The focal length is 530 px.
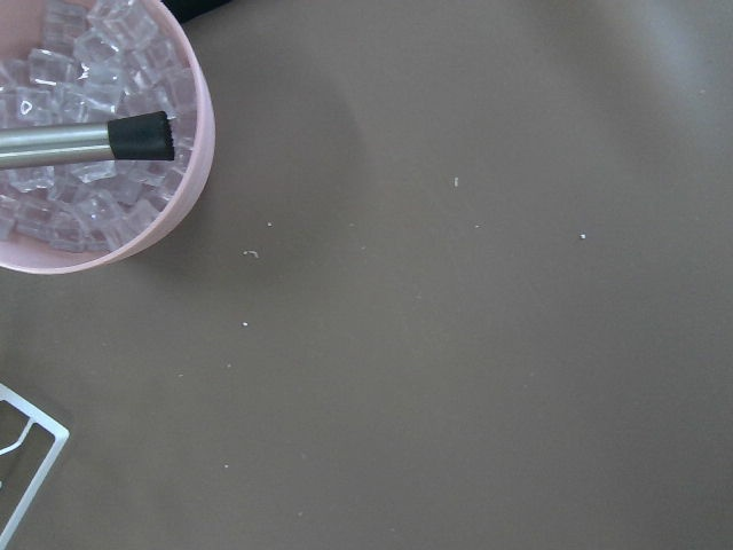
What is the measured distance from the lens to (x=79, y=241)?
370 millimetres

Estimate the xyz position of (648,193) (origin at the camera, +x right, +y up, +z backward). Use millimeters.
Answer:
(206, 62, -390)

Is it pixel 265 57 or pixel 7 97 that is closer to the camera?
pixel 7 97

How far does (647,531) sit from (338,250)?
0.304 m

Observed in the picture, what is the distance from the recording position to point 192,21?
16.72 inches

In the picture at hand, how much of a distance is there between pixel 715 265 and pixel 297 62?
34.7 cm

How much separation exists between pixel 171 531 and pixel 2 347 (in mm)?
200

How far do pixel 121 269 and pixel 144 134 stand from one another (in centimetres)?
13.1

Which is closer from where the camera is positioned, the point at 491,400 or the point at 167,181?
the point at 167,181

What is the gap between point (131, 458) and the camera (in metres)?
0.416

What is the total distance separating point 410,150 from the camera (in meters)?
0.406

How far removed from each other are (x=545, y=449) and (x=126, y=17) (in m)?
0.418

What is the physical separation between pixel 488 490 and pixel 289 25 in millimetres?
386

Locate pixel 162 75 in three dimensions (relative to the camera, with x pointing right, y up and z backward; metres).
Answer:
(-0.139, 0.138, -0.361)

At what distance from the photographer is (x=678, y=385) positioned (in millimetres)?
384

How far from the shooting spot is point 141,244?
13.30 inches

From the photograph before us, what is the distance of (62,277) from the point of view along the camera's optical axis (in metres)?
0.426

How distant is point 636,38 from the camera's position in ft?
1.295

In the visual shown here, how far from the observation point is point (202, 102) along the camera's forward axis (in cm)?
31.9

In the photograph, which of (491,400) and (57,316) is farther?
(57,316)

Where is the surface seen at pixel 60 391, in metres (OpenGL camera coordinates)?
(-0.244, -0.090, -0.423)
